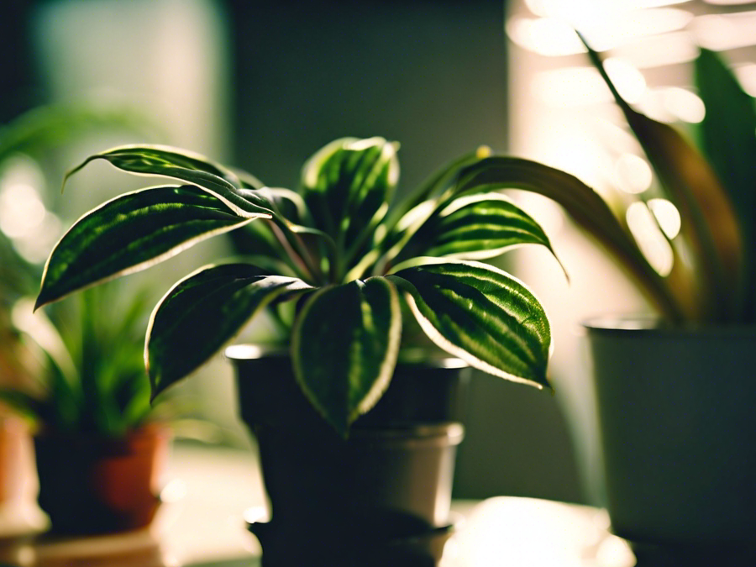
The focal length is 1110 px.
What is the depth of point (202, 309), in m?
0.505
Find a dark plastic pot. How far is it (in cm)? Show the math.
Location: (356, 472)
Endpoints: (239, 411), (450, 523)
Size in the image = √((450 − 239)² + (523 − 411)²) = 239 px
Real size ≈ 12.3 cm
Depth = focal length × real size ÷ size in the image = 1110 × 12.3 ÷ 239 = 57.1 cm
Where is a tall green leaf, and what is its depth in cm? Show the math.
Location: (691, 206)
Endpoints: (587, 46), (736, 310)
Size in the image = √((736 − 587)² + (310 − 46)²) = 303 px
Real size ≈ 15.9 cm
Depth = focal length × real size ÷ size in the image = 1110 × 15.9 ÷ 303 = 58.2 cm
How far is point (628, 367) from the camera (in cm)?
58.6
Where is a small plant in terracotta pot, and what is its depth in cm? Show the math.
Location: (95, 414)
Endpoints: (82, 293), (105, 530)
Size in the image = √((105 − 82)² + (530 − 293)²) = 238 px
Real size ≈ 15.1 cm
Depth = focal length × real size ÷ size in the image = 1110 × 15.1 ÷ 238 = 70.4 cm
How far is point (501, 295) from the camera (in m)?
0.513
